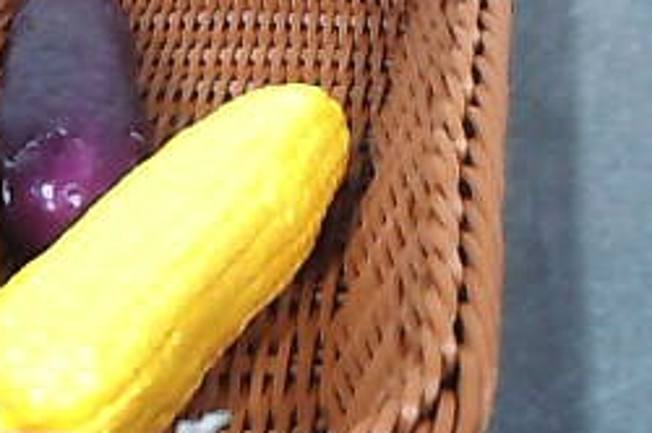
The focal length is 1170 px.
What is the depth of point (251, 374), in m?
0.27
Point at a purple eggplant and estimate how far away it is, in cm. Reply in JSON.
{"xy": [71, 110], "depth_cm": 28.7}
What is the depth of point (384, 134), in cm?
32.0
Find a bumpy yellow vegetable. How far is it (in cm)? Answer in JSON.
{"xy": [100, 340], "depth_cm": 22.5}
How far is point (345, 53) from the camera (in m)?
0.37
